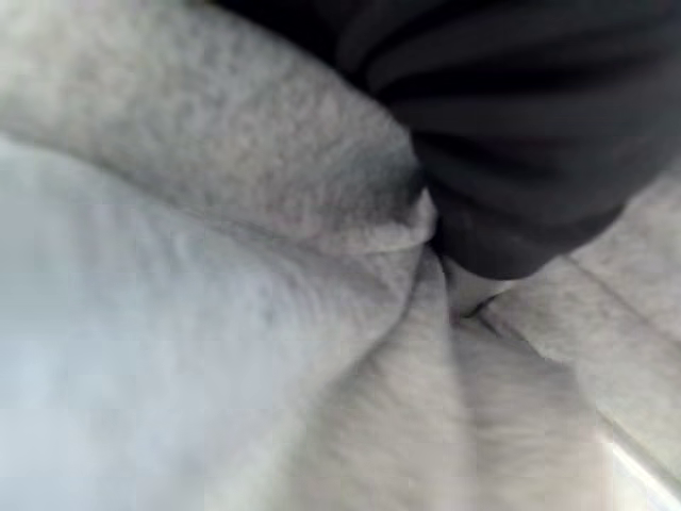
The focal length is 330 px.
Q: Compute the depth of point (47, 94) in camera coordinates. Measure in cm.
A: About 6cm from the camera.
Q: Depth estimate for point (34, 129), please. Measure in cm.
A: The camera is 6cm from point (34, 129).
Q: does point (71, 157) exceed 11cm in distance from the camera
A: no
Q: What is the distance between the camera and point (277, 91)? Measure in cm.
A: About 6cm from the camera.
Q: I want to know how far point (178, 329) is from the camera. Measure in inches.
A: Roughly 3in from the viewpoint.
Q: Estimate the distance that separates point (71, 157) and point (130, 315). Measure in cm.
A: roughly 3cm
